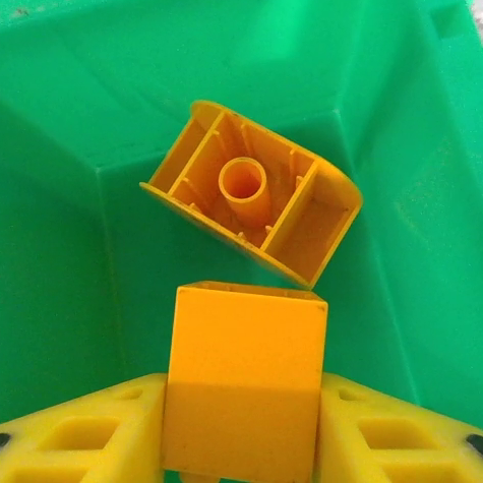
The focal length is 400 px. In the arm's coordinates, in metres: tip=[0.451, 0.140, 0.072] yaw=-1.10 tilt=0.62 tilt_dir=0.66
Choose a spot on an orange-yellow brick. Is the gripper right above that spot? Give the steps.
Orange-yellow brick: at (245, 375)
Spot straight below the gripper: (239, 396)
Gap right in the picture ≈ 0.004 m
Gap up in the picture ≈ 0.007 m
Picture right, in the arm's axes = (cos(yaw), sin(yaw)) = (cos(-1.10), sin(-1.10)) = (0.454, -0.891)
Picture up, in the arm's axes = (-sin(yaw), cos(yaw)) = (0.891, 0.454)
Move = gap right * picture right + gap up * picture up = 0.004 * (0.454, -0.891) + 0.007 * (0.891, 0.454) = (0.008, 0.000) m
Goal = tip + move = (0.451, 0.140) + (0.008, 0.000) = (0.459, 0.140) m
Length of the move = sqrt(0.008^2 + 0.000^2) = 0.008 m
Lined up (within 0.02 m)? 0.008 < 0.02, so yes
